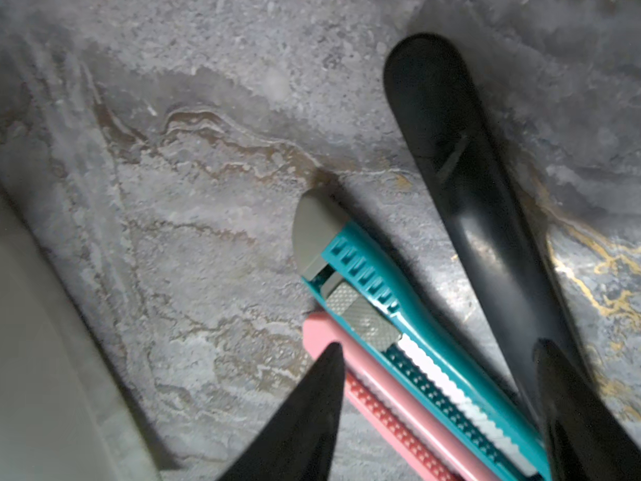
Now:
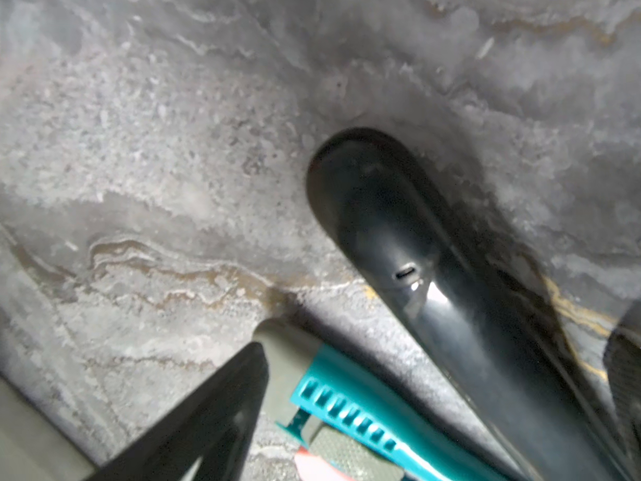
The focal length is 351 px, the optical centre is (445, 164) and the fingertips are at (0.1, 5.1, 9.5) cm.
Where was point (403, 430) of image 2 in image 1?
[404, 299]
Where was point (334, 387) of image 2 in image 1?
[357, 250]
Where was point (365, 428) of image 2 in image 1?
[375, 290]
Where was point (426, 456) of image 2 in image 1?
[419, 326]
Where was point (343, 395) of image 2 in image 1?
[364, 258]
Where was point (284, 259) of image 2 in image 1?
[336, 144]
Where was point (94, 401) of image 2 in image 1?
[121, 264]
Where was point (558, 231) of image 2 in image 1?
[555, 145]
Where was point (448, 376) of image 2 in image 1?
[455, 248]
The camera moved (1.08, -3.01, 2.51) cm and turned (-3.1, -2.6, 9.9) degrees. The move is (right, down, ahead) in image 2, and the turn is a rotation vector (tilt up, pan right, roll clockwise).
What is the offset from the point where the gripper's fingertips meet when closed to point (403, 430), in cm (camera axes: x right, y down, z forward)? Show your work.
Match in image 1: (404, 299)
Lens distortion: small
Without the rotation = (404, 299) rotated by (3.1, 2.6, -9.9) degrees = (442, 281)
Disparity in y = 281 − 430 = -149 px
Pixels from centre = 281 − 164 = 117 px
Depth = (focal length × move down − pixels from centre × move ahead) ÷ disparity = (351 × (-3.01) − 117 × 2.51) ÷ (-149) = (-1056.51 − 293.67) ÷ (-149) = -1350.18 ÷ (-149) = 9.1 cm
Right of the camera ≈ -1.1 cm
Down from the camera ≈ 6.4 cm
Offset = (right, down, depth) − fingertips = (-1.1, 6.4, 9.1) − (0.1, 5.1, 9.5) = (-1.2, 1.3, -0.4) cm
Would closing now pinch that exact spot? maybe
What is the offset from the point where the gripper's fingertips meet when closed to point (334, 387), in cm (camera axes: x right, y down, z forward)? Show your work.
Match in image 1: (357, 250)
Lens distortion: small
Without the rotation = (357, 250) rotated by (3.1, 2.6, -9.9) degrees = (389, 242)
Disparity in y = 242 − 387 = -145 px
Pixels from centre = 242 − 164 = 78 px
Depth = (focal length × move down − pixels from centre × move ahead) ÷ disparity = (351 × (-3.01) − 78 × 2.51) ÷ (-145) = (-1056.51 − 195.78) ÷ (-145) = -1252.29 ÷ (-145) = 8.6 cm
Right of the camera ≈ -2.8 cm
Down from the camera ≈ 5.1 cm
Offset = (right, down, depth) − fingertips = (-2.8, 5.1, 8.6) − (0.1, 5.1, 9.5) = (-2.9, 0.0, -0.9) cm
Would closing now pinch that exact spot? maybe
